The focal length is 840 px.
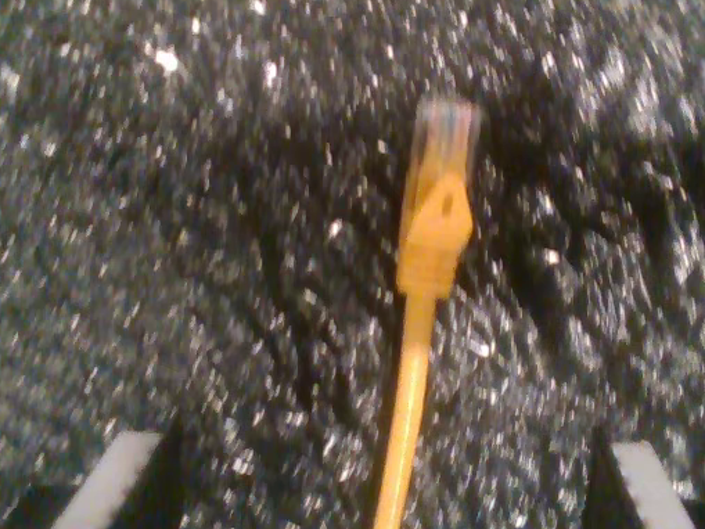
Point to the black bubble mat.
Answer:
[144, 198]

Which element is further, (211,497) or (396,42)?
(211,497)

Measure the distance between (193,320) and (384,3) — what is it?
0.252 ft

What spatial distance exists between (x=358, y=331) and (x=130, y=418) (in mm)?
54

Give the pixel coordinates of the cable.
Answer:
(413, 380)

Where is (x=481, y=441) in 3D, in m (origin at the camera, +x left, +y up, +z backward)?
(-0.030, -0.042, -0.198)

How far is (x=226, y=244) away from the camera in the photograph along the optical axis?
0.582 feet

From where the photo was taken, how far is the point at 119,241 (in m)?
0.18

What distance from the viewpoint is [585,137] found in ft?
0.57

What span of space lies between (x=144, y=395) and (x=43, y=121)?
0.06 meters

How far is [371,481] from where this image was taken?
20.0 cm

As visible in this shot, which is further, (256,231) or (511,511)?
(511,511)

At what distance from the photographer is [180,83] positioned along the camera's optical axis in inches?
6.54

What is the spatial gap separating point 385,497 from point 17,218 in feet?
0.34

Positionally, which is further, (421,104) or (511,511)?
(511,511)

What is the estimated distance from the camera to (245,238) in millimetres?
177

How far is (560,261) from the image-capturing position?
183 millimetres

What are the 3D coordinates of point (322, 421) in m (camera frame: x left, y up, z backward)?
(0.007, -0.036, -0.193)

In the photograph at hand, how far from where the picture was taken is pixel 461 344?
189 mm
